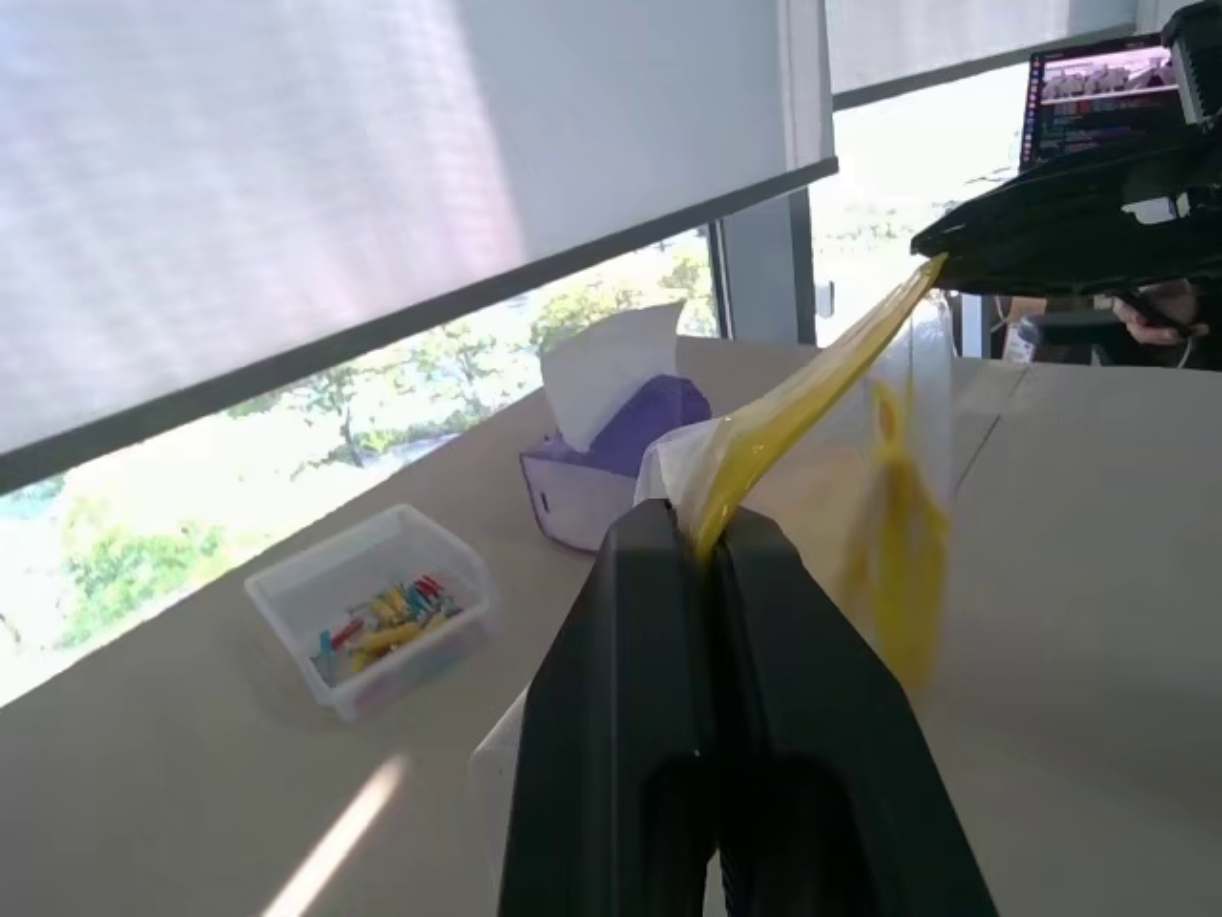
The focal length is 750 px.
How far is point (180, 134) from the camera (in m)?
0.606
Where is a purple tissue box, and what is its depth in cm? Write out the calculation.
Pixel: (583, 491)
Endpoints: (539, 524), (667, 375)
Apparent size = sqrt((667 - 539)^2 + (524 - 375)^2) = 196 px
Physical size ≈ 12.3 cm
Depth = focal length * physical size / apparent size = 750 * 12.3 / 196 = 47.1 cm
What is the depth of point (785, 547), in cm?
7.9
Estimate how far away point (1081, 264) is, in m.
0.211
